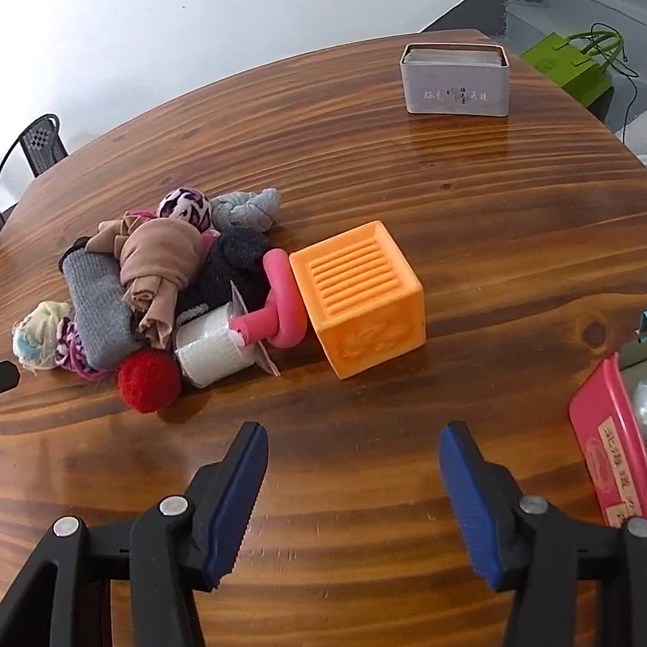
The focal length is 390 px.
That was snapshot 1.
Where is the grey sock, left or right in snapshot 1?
Left
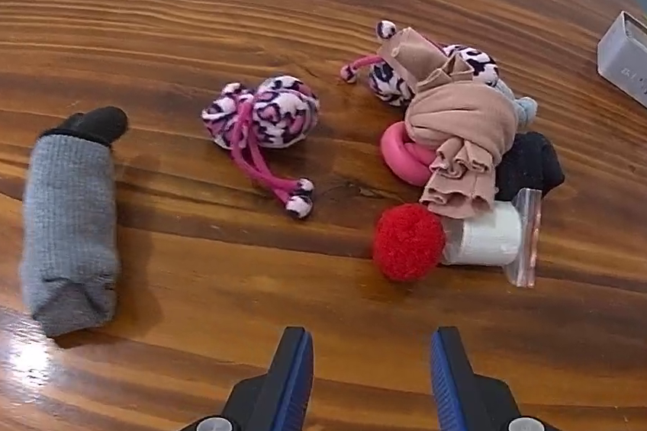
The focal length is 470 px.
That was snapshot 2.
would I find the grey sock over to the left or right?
Left
